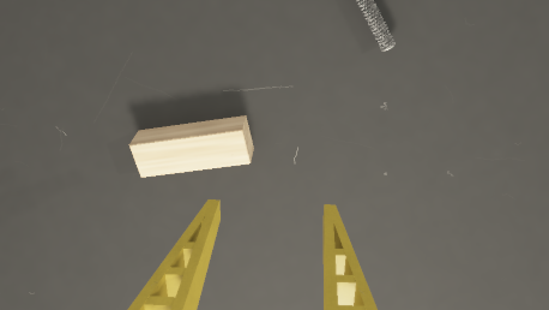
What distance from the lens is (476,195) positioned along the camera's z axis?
0.283m

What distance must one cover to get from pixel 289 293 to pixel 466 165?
0.140 m

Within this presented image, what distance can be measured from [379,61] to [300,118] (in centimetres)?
5.1

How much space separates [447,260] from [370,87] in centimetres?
12.7

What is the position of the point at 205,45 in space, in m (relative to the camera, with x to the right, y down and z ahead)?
(-0.034, -0.054, 0.249)

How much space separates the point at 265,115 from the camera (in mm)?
266

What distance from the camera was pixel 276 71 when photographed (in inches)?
9.97

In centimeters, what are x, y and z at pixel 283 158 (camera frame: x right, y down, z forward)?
(0.5, 0.2, 27.9)

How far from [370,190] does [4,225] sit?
22.4 centimetres

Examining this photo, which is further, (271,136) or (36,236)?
(36,236)

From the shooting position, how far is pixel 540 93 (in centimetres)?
24.9

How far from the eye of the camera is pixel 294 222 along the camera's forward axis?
301 mm

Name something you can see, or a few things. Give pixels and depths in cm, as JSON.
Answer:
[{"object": "block", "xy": [192, 147], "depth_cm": 25.9}]

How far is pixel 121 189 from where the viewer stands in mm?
297

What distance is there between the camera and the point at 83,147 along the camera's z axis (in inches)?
11.19

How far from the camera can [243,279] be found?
327 millimetres
